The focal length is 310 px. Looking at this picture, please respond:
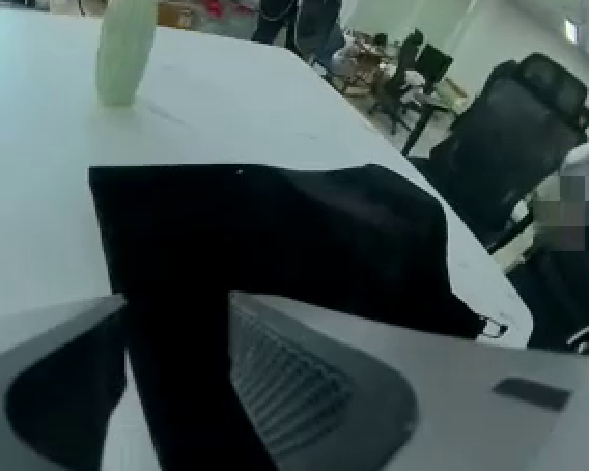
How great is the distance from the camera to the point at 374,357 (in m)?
0.078

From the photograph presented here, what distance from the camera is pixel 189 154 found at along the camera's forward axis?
0.285 metres

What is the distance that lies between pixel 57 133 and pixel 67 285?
0.479 feet

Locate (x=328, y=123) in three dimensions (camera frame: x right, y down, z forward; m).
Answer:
(0.060, -0.172, 0.490)

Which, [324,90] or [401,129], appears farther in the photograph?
[401,129]

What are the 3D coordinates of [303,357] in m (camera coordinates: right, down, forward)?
(0.003, 0.031, 0.083)

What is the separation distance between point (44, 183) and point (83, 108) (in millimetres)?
109

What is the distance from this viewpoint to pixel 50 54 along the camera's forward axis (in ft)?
0.831

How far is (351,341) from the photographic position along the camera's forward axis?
0.085 m

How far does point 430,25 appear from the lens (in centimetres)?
420.8

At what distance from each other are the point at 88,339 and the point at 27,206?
156 millimetres

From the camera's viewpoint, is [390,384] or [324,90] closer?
[390,384]

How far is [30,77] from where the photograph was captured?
0.716 ft

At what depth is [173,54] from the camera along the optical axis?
0.392m

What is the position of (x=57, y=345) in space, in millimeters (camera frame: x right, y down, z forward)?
(-57, 32, 66)

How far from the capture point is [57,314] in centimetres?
7.9

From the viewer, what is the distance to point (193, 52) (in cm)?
42.9

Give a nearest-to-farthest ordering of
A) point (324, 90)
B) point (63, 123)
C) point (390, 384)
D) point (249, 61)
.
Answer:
1. point (390, 384)
2. point (63, 123)
3. point (249, 61)
4. point (324, 90)

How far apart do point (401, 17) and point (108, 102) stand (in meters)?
4.780

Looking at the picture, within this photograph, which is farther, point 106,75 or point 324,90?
point 324,90

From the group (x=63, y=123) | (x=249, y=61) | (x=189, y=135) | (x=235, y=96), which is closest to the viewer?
(x=63, y=123)

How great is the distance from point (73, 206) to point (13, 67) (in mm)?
212

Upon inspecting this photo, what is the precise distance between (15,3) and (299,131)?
274.1cm
